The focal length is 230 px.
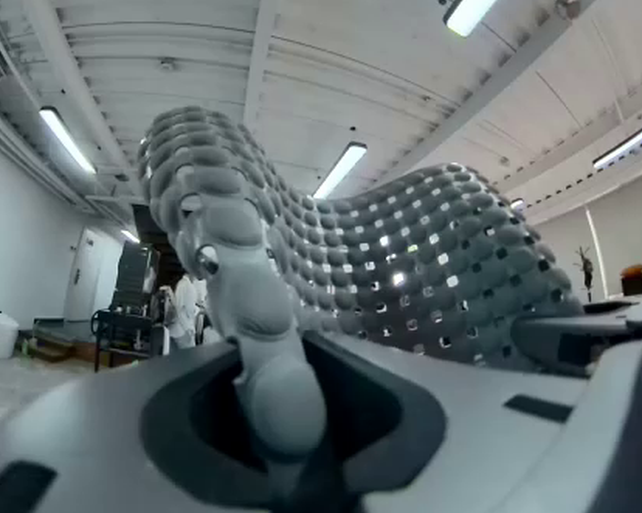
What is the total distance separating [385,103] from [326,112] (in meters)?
0.552

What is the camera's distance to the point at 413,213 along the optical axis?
0.255 m

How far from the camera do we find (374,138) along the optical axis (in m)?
2.289

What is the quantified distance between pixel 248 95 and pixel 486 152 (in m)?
2.792

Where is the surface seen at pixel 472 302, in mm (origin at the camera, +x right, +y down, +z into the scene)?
(142, 47, 207)

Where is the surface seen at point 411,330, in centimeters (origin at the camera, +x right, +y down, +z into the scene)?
(8.3, 6.9, 21.1)

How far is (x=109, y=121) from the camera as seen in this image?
1561mm

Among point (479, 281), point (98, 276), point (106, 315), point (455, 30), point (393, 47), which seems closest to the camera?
point (479, 281)

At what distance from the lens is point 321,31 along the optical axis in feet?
3.815

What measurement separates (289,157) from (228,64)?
1.288m

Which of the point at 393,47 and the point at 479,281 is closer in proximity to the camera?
the point at 479,281

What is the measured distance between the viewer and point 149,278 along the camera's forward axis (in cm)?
273.2

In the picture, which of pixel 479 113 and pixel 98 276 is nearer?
pixel 479 113

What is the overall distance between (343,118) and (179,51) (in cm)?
154.2

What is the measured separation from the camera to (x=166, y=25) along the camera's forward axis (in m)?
0.898

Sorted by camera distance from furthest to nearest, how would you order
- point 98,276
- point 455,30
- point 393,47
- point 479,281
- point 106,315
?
1. point 98,276
2. point 106,315
3. point 393,47
4. point 455,30
5. point 479,281

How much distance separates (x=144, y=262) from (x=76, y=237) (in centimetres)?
189.0

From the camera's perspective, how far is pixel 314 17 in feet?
3.477

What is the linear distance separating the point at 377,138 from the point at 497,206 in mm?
2430

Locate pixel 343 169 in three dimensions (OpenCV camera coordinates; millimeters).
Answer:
(245, -889, 2307)

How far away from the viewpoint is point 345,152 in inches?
80.76

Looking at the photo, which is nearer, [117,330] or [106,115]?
[106,115]

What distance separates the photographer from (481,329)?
7.37 inches
